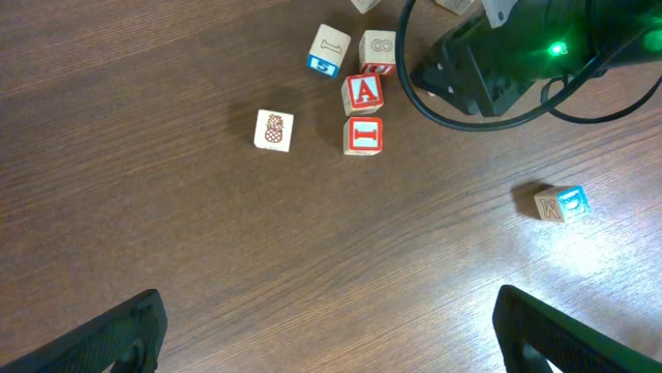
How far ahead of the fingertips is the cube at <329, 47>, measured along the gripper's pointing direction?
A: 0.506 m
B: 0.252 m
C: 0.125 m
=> B
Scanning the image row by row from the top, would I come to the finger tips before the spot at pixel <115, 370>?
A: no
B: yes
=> B
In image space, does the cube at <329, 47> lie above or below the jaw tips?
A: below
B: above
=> B
